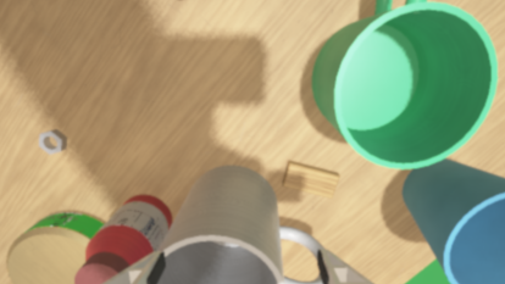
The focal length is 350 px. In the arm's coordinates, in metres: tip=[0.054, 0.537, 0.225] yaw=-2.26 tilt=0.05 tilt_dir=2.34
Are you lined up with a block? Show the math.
Block: pixel (310, 179)
Spot straight below the gripper: (251, 161)
Offset right in the image ≈ 0.045 m
Offset up in the image ≈ -0.012 m
Image right, in the arm's axes = (cos(yaw), sin(yaw)) = (cos(-2.26), sin(-2.26)) = (-0.636, -0.772)
Image up, in the arm's axes = (-sin(yaw), cos(yaw)) = (0.772, -0.636)
Move = offset right × image right + offset up × image up = 0.045 × (-0.636, -0.772) + (-0.012) × (0.772, -0.636) = (-0.038, -0.027) m
Target = tip + move = (0.054, 0.537) + (-0.038, -0.027) = (0.016, 0.510) m
Length of the move = √((-0.038)² + (-0.027)²) = 0.047 m
Lined up (within 0.02 m)? 0.047 ≥ 0.02, so no
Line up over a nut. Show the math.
Nut: pixel (48, 144)
Spot straight below the gripper: (251, 161)
Offset right in the image ≈ -0.154 m
Offset up in the image ≈ 0.016 m
Image right, in the arm's axes = (cos(yaw), sin(yaw)) = (cos(-2.26), sin(-2.26)) = (-0.636, -0.772)
Image up, in the arm's axes = (-sin(yaw), cos(yaw)) = (0.772, -0.636)
Move = offset right × image right + offset up × image up = -0.154 × (-0.636, -0.772) + 0.016 × (0.772, -0.636) = (0.110, 0.109) m
Target = tip + move = (0.054, 0.537) + (0.110, 0.109) = (0.164, 0.646) m
Length of the move = √(0.110² + 0.109²) = 0.155 m
Lined up before the move (within 0.02 m)? 0.155 ≥ 0.02, so no
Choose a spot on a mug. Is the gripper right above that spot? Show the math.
Mug: pixel (223, 274)
Spot straight below the gripper: (251, 161)
Offset right in the image ≈ -0.021 m
Offset up in the image ≈ -0.075 m
Image right, in the arm's axes = (cos(yaw), sin(yaw)) = (cos(-2.26), sin(-2.26)) = (-0.636, -0.772)
Image up, in the arm's axes = (-sin(yaw), cos(yaw)) = (0.772, -0.636)
Move = offset right × image right + offset up × image up = -0.021 × (-0.636, -0.772) + (-0.075) × (0.772, -0.636) = (-0.045, 0.064) m
Target = tip + move = (0.054, 0.537) + (-0.045, 0.064) = (0.009, 0.601) m
Length of the move = √((-0.045)² + 0.064²) = 0.078 m
Lined up (within 0.02 m)? 0.078 ≥ 0.02, so no
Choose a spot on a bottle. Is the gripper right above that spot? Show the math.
Bottle: pixel (123, 240)
Spot straight below the gripper: (251, 161)
Offset right in the image ≈ -0.080 m
Offset up in the image ≈ -0.031 m
Image right, in the arm's axes = (cos(yaw), sin(yaw)) = (cos(-2.26), sin(-2.26)) = (-0.636, -0.772)
Image up, in the arm's axes = (-sin(yaw), cos(yaw)) = (0.772, -0.636)
Move = offset right × image right + offset up × image up = -0.080 × (-0.636, -0.772) + (-0.031) × (0.772, -0.636) = (0.027, 0.081) m
Target = tip + move = (0.054, 0.537) + (0.027, 0.081) = (0.081, 0.618) m
Length of the move = √(0.027² + 0.081²) = 0.085 m
Lined up (within 0.02 m)? 0.085 ≥ 0.02, so no
